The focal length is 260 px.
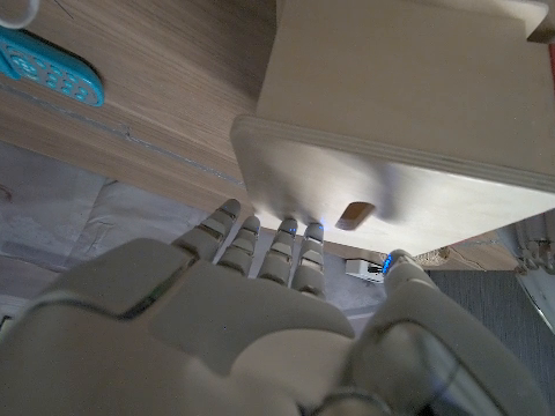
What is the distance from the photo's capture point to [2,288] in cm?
50.1

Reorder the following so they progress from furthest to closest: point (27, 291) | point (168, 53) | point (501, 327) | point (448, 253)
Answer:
point (501, 327)
point (27, 291)
point (448, 253)
point (168, 53)

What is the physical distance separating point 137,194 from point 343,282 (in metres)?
0.685

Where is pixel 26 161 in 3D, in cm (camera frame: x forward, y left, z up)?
(55.6, 52.2, 8.9)

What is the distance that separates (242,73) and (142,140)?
0.238 m

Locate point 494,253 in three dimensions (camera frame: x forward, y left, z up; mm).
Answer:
(538, -471, -92)

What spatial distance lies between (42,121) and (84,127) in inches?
3.02

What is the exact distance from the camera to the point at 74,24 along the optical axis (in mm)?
229

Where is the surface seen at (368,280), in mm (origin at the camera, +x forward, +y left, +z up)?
(907, -328, -241)

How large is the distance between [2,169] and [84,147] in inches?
8.50

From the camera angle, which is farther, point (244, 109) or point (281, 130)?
point (244, 109)

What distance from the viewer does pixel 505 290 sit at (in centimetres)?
154.2

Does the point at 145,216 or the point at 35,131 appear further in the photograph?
the point at 145,216

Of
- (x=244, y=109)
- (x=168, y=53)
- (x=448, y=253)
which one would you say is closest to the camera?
(x=168, y=53)

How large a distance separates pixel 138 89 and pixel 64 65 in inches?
2.41

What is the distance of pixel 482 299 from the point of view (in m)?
1.632

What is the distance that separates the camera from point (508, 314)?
1497 mm

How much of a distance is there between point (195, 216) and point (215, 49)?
1.701 feet

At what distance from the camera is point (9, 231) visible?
1.709 ft

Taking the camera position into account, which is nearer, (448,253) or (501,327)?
(448,253)

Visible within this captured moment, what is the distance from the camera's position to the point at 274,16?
0.182m

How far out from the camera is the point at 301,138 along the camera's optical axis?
0.285ft

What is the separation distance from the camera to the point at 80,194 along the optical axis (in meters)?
0.586
